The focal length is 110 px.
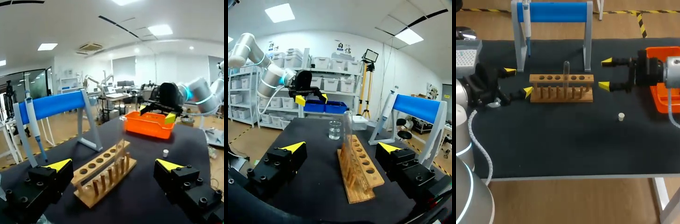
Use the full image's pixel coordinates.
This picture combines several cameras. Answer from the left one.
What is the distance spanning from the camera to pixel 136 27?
2.349 metres

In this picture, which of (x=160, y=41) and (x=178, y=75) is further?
(x=178, y=75)

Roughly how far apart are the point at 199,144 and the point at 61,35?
3.566m

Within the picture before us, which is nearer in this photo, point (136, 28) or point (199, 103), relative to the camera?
point (199, 103)

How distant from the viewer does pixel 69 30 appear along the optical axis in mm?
2253

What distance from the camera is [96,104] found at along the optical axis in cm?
553.0

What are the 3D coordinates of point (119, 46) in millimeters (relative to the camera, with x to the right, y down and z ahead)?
(306, -2627, 3937)

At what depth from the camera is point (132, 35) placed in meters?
2.892

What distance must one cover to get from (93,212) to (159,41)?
13.889 ft

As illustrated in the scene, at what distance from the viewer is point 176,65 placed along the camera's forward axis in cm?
417.5

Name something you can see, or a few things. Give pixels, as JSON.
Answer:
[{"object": "rack", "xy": [102, 172]}]

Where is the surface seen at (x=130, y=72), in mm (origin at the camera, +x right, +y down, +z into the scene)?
(1011, -2110, 5731)

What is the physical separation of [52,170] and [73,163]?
37.7 centimetres

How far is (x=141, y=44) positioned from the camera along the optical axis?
349.0 centimetres

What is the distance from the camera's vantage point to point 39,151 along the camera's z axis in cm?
172.3

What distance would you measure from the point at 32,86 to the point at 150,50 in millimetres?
5846

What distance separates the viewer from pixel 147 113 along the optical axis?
0.706 meters

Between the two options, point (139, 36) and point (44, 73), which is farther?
point (44, 73)
